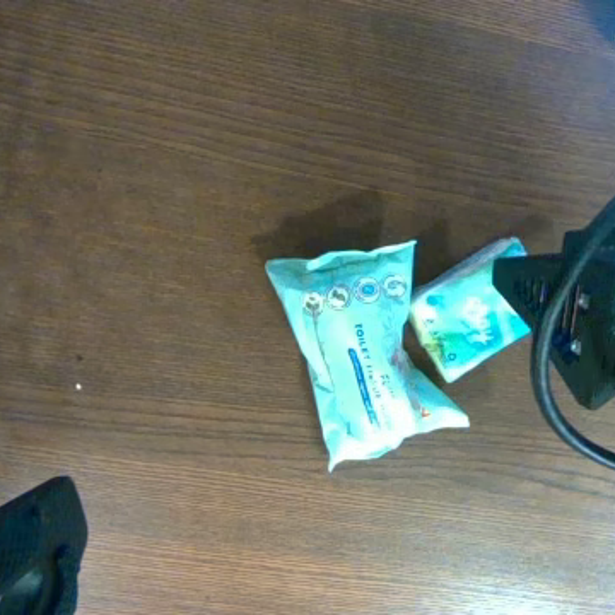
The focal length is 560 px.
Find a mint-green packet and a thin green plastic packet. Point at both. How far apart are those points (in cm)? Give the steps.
Mint-green packet: pixel (465, 318), depth ~ 30.3 cm
Thin green plastic packet: pixel (344, 291), depth ~ 29.5 cm
Difference in the image plane ~ 6.7 cm
Depth difference = 30.3 - 29.5 = 0.8 cm
Straight-line distance = sqrt(difference in the image plane**2 + depth difference**2) = sqrt(6.7**2 + 0.8**2) = 6.7 cm
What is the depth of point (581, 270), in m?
0.216
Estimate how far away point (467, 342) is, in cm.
30.5
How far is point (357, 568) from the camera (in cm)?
33.4
